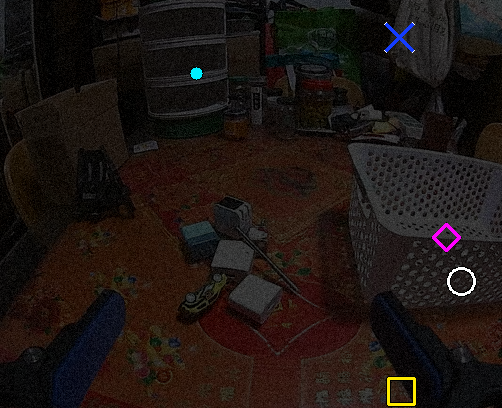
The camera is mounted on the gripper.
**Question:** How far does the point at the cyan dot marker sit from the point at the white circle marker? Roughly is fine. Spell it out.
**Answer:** Twenty-eight inches.

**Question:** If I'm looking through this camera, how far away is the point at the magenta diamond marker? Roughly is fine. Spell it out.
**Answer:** Nine inches.

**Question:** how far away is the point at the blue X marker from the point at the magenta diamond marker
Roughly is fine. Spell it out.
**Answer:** Thirty-six inches.

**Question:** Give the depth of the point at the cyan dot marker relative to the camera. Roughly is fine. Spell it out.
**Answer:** Twenty-seven inches.

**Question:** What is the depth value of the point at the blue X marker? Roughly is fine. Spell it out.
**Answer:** Thirty-two inches.

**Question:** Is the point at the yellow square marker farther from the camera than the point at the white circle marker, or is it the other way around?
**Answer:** The point at the white circle marker.

